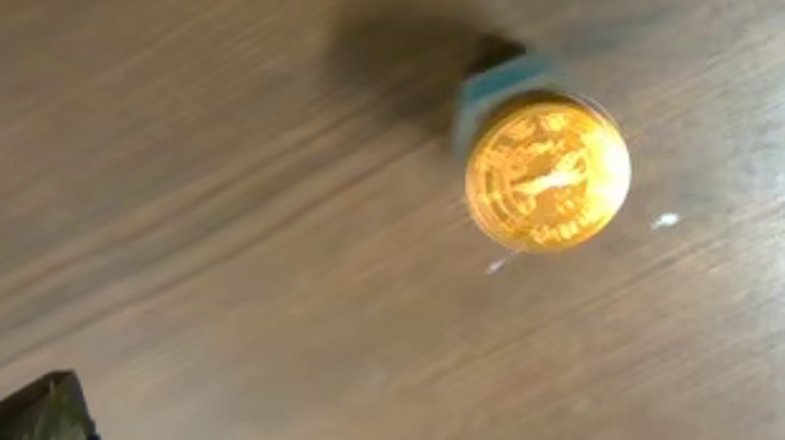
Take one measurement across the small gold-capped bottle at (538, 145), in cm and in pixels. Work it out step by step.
Real span ≈ 3.9 cm
Endpoints: (473, 218), (580, 99)
Span in pixels = √((580 − 473)² + (218 − 99)²) = 160 px
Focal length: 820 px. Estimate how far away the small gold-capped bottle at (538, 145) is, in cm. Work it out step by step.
Depth = focal length × real span / span in pixels = 820 × 3.9 / 160 = 20.0 cm
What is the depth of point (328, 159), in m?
0.249
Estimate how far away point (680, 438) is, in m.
0.282
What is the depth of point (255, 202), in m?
0.252
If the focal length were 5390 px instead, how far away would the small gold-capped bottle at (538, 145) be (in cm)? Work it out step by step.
Depth = focal length × real span / span in pixels = 5390 × 3.9 / 160 = 131.4 cm
